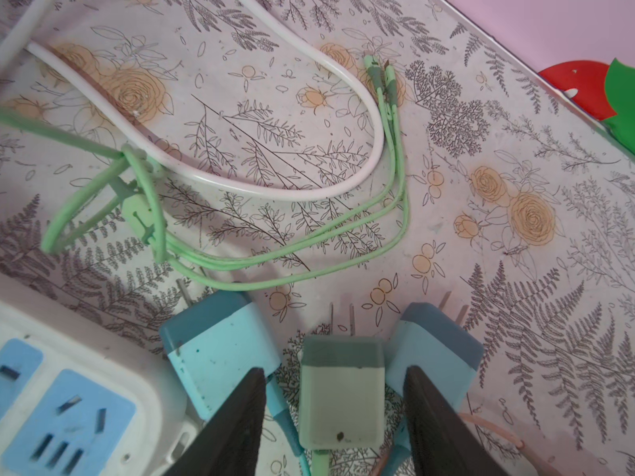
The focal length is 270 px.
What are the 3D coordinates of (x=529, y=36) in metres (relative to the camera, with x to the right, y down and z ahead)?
(0.201, -0.178, 0.235)

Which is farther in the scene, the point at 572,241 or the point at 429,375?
the point at 572,241

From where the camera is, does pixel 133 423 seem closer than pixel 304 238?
Yes

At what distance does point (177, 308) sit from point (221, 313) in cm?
3.9

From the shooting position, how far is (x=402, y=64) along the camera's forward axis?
21.0 centimetres

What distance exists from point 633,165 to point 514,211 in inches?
5.50

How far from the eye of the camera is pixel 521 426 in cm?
15.8

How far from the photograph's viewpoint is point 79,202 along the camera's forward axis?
0.152 metres

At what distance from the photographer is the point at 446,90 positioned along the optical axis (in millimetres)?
209

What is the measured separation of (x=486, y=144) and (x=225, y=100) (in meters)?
0.199

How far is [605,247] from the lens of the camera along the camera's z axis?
0.194 meters

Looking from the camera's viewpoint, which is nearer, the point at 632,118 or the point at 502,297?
the point at 502,297

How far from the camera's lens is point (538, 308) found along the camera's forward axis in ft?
0.578

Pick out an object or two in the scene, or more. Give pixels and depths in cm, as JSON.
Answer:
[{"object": "pale mint plug", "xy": [342, 396], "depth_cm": 12.5}, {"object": "white power strip", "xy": [82, 371], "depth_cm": 11.8}]

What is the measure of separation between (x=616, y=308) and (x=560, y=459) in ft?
0.361

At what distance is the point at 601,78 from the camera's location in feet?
0.730

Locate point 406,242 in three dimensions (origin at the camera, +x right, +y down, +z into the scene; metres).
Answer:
(0.061, 0.003, 0.176)

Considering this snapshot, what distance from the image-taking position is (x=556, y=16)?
21.4 cm
